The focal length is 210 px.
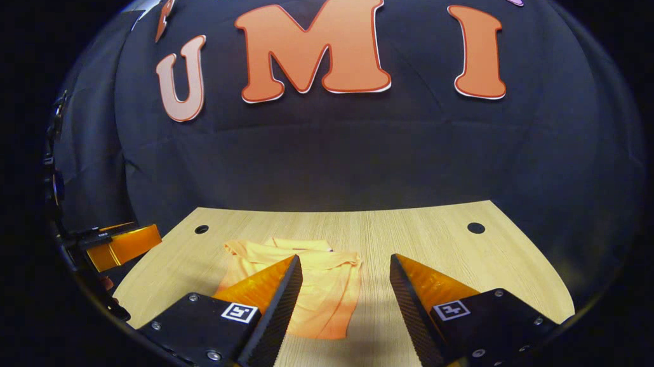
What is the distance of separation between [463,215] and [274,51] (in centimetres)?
68.1

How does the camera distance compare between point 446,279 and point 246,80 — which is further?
point 246,80

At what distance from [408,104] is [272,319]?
1.522ft

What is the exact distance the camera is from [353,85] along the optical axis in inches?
15.16

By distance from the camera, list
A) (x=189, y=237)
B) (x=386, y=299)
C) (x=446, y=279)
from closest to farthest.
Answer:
(x=446, y=279)
(x=386, y=299)
(x=189, y=237)

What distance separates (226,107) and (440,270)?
65.6 centimetres

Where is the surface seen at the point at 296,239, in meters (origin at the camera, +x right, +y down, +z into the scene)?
(-0.076, 0.158, 0.486)

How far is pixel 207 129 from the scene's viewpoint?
495 millimetres

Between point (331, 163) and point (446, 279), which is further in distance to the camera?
point (331, 163)

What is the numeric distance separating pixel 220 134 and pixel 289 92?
24.1 centimetres

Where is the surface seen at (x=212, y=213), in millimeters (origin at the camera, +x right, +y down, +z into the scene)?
(-403, 122, 627)

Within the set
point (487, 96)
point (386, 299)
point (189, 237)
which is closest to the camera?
point (386, 299)

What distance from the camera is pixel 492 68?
0.942 feet

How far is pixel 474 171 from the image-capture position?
17.78 inches

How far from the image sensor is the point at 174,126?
0.504 m

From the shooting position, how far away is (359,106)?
0.411 metres

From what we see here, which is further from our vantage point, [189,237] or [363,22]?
[189,237]

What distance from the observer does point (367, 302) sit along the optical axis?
296 mm

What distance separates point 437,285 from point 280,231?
0.475 metres

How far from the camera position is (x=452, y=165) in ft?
1.491

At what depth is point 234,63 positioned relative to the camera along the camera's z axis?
0.383m

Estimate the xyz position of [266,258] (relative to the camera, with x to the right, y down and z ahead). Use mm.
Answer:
(-134, 187, 403)

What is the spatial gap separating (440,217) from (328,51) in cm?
54.7
